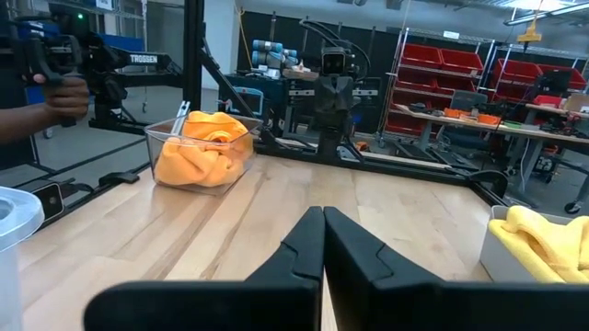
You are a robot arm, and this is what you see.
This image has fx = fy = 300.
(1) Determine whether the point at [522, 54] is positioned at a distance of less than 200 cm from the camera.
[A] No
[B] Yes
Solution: [A] No
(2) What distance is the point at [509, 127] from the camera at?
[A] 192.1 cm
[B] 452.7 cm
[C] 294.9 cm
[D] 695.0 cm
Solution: [C] 294.9 cm
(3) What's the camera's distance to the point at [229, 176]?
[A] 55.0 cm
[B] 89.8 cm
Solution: [A] 55.0 cm
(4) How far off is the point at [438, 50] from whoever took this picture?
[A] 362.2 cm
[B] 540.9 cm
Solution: [A] 362.2 cm
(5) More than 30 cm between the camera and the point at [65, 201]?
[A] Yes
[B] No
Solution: [A] Yes
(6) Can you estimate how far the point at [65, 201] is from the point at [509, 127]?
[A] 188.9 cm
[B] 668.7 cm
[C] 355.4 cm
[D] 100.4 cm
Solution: [C] 355.4 cm
